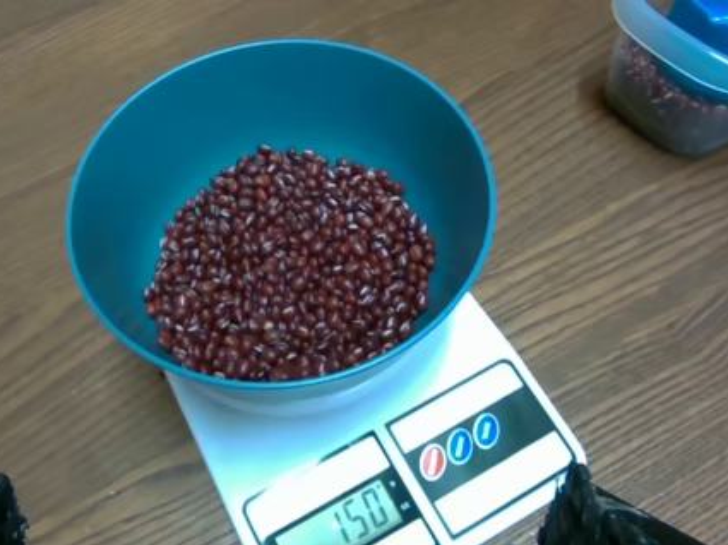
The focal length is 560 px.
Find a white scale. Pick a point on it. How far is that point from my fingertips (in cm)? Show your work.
Where the fingertips would meet: pixel (287, 507), depth ≈ 9.5 cm
White scale: pixel (372, 485), depth ≈ 24.5 cm
Ahead = object depth - fingertip depth = 24.5 - 9.5 = 15.0 cm
Right of the fingertips ≈ 3.6 cm
Down from the fingertips ≈ 4.3 cm
Straight-line distance = sqrt(ahead^2 + right^2 + down^2) = sqrt(15.0^2 + 3.6^2 + 4.3^2) = 16.0 cm
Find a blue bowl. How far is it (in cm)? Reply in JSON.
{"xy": [316, 95], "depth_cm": 26.9}
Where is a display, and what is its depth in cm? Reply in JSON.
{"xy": [357, 516], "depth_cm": 24.0}
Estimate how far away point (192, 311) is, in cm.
24.8
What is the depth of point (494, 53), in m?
0.390
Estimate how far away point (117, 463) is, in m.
0.276
